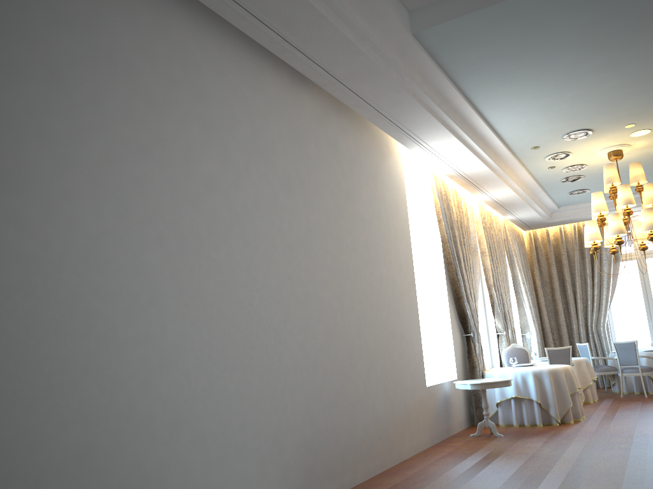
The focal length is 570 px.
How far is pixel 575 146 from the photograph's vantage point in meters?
9.24

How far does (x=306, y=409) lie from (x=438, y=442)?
3391 millimetres

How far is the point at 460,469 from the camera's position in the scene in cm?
601

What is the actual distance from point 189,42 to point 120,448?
3.05 m

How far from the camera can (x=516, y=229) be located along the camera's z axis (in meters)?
14.1

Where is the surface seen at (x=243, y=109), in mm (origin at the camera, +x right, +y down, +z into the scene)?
(-732, -1196, 5015)

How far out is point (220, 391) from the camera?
4.17m

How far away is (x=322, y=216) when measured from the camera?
5945 millimetres

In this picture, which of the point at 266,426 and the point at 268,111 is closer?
the point at 266,426

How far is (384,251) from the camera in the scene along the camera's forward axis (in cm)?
720

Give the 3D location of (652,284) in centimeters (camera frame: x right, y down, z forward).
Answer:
(1105, 137, 1919)

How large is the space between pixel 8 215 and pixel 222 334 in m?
1.78

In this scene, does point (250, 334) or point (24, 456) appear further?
point (250, 334)

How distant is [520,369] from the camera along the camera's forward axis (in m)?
8.89

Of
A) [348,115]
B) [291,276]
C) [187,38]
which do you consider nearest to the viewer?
[187,38]

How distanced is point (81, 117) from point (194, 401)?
6.62ft

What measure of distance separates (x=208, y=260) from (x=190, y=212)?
39 centimetres

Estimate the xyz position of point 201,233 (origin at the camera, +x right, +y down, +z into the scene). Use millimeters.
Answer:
(-942, -79, 4272)

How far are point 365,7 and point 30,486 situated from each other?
431cm

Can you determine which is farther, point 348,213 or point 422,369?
point 422,369

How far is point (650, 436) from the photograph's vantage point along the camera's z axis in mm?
7027

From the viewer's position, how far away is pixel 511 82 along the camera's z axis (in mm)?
6737

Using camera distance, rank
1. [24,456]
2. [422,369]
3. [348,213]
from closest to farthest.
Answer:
1. [24,456]
2. [348,213]
3. [422,369]
